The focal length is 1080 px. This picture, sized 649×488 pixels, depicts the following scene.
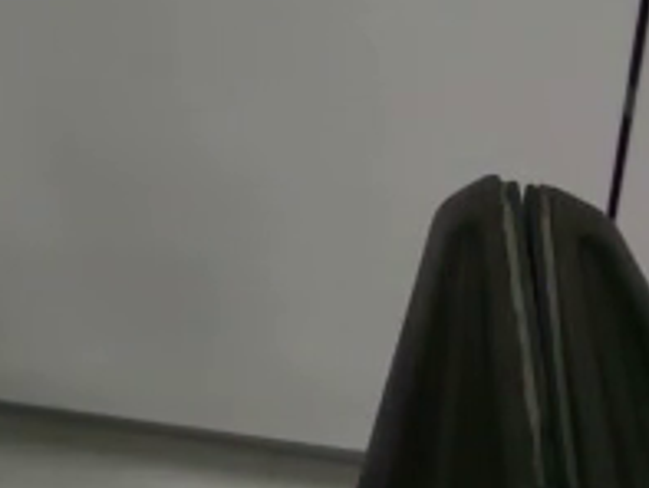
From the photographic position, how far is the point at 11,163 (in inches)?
22.55

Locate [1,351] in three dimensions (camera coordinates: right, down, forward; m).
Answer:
(-0.211, 0.071, 0.739)

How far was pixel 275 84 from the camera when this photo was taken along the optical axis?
49.1 cm

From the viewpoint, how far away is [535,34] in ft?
1.436

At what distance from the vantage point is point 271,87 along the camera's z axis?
493mm

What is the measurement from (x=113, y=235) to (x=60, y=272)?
60 mm

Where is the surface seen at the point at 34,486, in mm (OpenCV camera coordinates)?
(-216, 183, 841)

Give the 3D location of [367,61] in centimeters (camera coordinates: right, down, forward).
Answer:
(1.9, -7.9, 46.8)

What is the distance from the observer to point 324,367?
2.233 ft

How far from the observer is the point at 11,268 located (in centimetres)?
65.5

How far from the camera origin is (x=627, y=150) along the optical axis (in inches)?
18.80

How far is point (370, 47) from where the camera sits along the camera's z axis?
1.513 feet

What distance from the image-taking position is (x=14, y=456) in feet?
2.811
